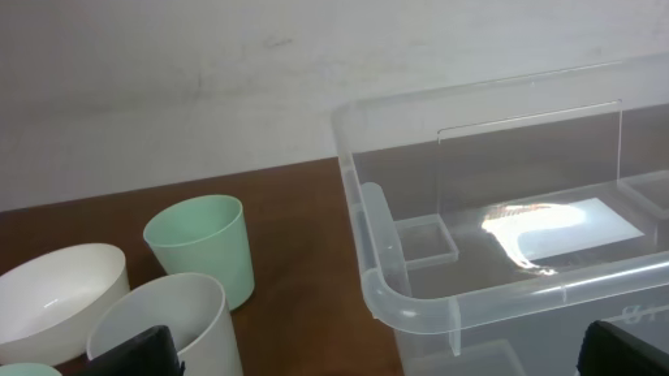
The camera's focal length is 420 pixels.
How much reach is still needed along the approach axis to get level with the container seen at (x=572, y=195)? [metres] The remaining forward travel before the fingers are even with the container seen at (x=572, y=195) is 0.338 m.
Compute the distance between the fingertips and the bowl seen at (x=37, y=308). [metres] The Euclidean distance from the gripper fingertips to the bowl seen at (x=37, y=308) is 0.422 m.
how much left or right till im lined up with the container seen at (x=572, y=195)
[metres] For the fingers to line up with the container seen at (x=572, y=195), the hand should shift 0.201 m to the right.
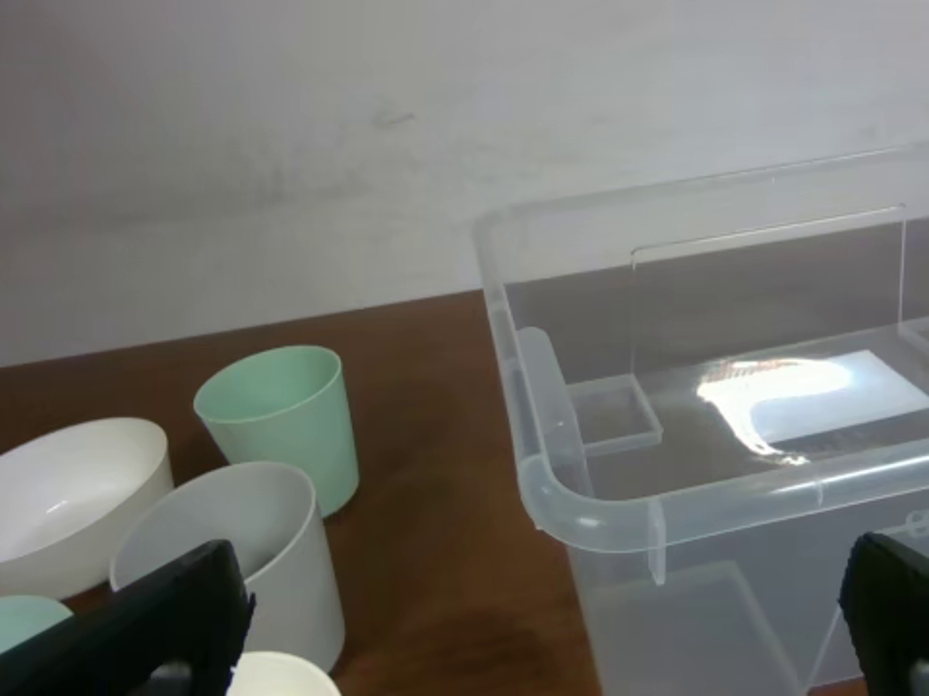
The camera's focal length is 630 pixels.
How much reach is still needed along the approach axis to get level with the container seen at (x=827, y=348)? [metres] The remaining forward travel before the fingers are even with the container seen at (x=827, y=348) is 0.336 m.
Compute the distance between the fingertips and the bowl seen at (x=35, y=515). [metres] The Euclidean distance from the gripper fingertips to the bowl seen at (x=35, y=515) is 0.422 m.
how much left or right till im lined up with the container seen at (x=827, y=348)
[metres] For the fingers to line up with the container seen at (x=827, y=348), the hand should shift 0.198 m to the right.
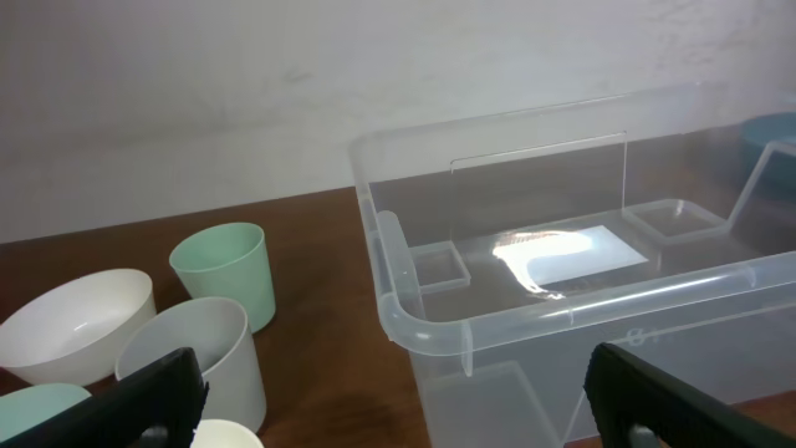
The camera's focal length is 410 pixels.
How much reach is still needed along the approach axis to get level with the bowl seen at (x=65, y=335)? [metres] The remaining forward travel before the fingers are even with the bowl seen at (x=65, y=335) is 0.217 m.
Compute the distance between the fingertips and the container seen at (x=576, y=224). [metres] The Euclidean distance from the gripper fingertips to the container seen at (x=576, y=224) is 0.410 m.
how much left or right till im lined up with the bowl seen at (x=65, y=335)
[metres] For the fingers to line up with the bowl seen at (x=65, y=335), the hand should shift 0.312 m to the left.
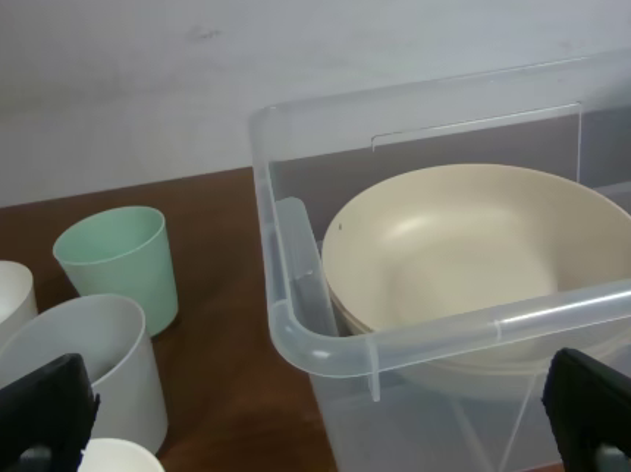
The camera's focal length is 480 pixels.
How much reach is still needed along the approach axis to get level with the container seen at (x=595, y=119)? [metres] The remaining forward travel before the fingers are even with the container seen at (x=595, y=119) is 0.350 m.
how much left or right till im lined up with the container seen at (x=595, y=119)
[metres] For the fingers to line up with the container seen at (x=595, y=119), the hand should shift 0.244 m to the right.
